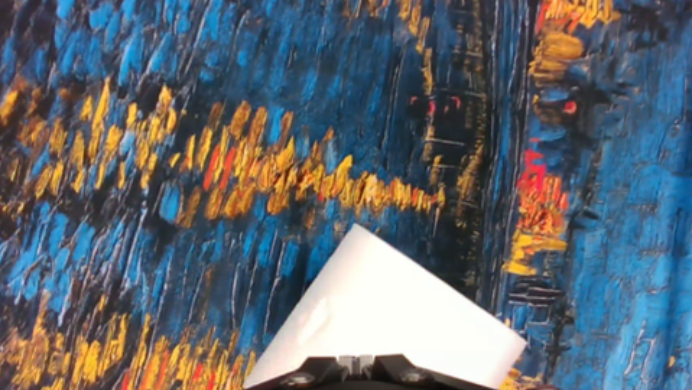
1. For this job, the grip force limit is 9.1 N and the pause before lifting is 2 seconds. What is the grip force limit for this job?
9.1 N
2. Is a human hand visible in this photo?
No, there is no human hand in view.
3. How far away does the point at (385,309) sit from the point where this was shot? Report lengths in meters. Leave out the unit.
0.316
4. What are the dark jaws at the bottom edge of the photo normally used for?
They are used for gripping and holding objects.
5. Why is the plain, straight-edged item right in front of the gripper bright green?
It's white, not green.
